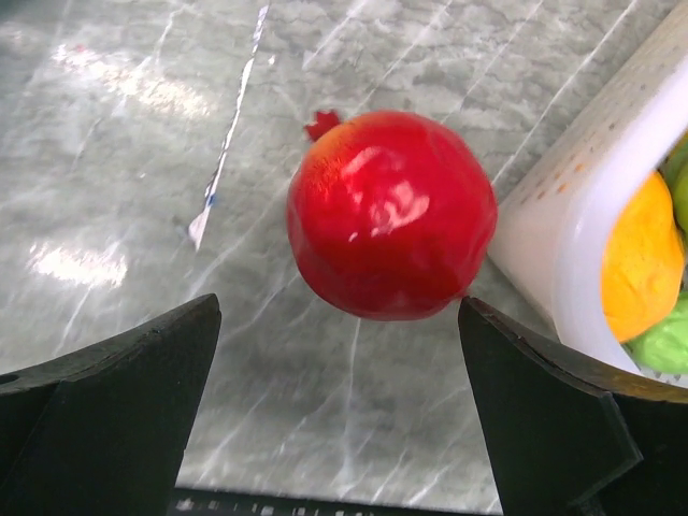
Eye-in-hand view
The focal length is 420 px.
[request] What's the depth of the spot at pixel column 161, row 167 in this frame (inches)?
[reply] 6.7 inches
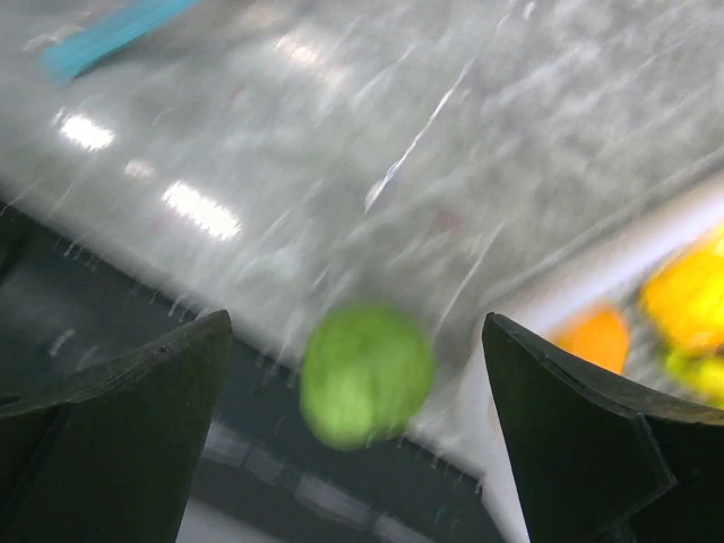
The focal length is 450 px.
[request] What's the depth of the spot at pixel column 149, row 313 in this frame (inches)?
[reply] 10.6 inches
